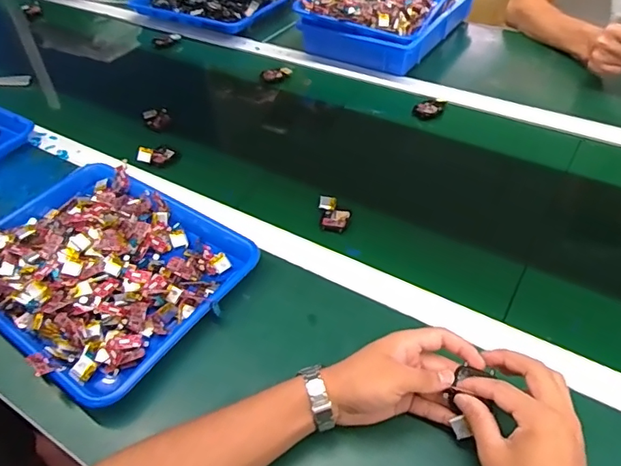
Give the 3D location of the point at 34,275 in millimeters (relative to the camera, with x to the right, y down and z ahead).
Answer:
(-309, 48, 557)

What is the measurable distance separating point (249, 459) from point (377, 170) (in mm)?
1009

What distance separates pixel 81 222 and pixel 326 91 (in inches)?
22.34

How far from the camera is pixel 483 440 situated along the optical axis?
1.291 feet

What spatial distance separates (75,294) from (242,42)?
66.4 cm

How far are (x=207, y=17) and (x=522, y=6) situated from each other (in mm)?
632

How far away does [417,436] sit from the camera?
0.450 meters

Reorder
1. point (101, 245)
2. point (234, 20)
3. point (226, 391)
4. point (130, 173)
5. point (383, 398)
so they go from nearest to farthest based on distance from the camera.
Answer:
point (383, 398), point (226, 391), point (101, 245), point (130, 173), point (234, 20)

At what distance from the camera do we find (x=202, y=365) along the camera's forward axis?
21.02 inches

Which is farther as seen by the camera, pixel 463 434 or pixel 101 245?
pixel 101 245

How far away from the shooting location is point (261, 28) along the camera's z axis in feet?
3.432

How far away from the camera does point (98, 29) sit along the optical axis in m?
1.270

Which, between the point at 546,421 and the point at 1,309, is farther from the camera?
the point at 1,309

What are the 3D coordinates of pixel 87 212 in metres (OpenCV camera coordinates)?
(-0.281, -0.026, 0.626)

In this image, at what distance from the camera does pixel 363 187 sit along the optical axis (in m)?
1.349

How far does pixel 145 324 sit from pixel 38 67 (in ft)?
3.937

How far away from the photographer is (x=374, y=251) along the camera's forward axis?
2.040 ft

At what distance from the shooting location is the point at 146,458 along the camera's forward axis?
38.9 cm

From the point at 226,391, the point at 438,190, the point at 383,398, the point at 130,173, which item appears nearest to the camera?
the point at 383,398

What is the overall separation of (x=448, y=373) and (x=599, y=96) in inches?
26.81

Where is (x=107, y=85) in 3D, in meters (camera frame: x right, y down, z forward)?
(-0.626, -0.453, 1.534)

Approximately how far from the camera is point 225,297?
559 mm

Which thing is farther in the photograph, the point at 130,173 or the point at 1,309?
the point at 130,173
